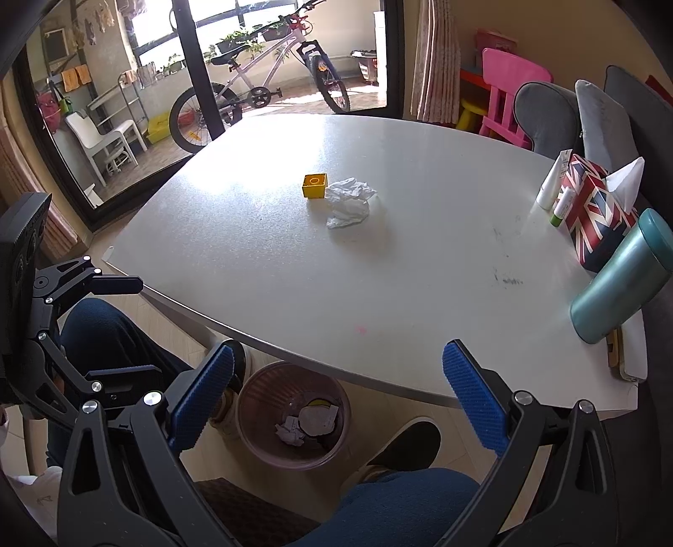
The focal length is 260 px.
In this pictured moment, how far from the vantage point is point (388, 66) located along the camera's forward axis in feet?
3.736

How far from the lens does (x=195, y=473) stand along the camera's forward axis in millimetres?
473

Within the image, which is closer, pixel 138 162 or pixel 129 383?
pixel 129 383

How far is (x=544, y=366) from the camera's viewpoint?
0.600 feet

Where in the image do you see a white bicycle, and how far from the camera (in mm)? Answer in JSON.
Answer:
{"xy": [261, 80], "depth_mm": 1255}

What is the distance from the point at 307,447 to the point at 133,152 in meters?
2.947

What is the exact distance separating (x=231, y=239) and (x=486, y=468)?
0.758 meters

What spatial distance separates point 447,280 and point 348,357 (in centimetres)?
13.0

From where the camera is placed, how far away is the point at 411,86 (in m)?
1.186

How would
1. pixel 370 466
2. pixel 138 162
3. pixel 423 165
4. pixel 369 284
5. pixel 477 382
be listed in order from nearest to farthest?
1. pixel 477 382
2. pixel 369 284
3. pixel 423 165
4. pixel 370 466
5. pixel 138 162

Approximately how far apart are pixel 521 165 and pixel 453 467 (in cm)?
69.6

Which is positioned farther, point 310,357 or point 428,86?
point 428,86

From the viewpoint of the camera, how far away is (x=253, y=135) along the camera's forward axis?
52.6 cm

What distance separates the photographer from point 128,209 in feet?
3.988

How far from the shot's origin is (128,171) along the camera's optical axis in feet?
5.489

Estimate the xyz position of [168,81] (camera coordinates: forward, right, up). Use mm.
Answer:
(1734, -1808, 2047)

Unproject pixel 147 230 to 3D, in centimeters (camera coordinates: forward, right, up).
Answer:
(36.1, -33.1, 7.4)

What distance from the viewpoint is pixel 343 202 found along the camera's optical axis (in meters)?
0.297
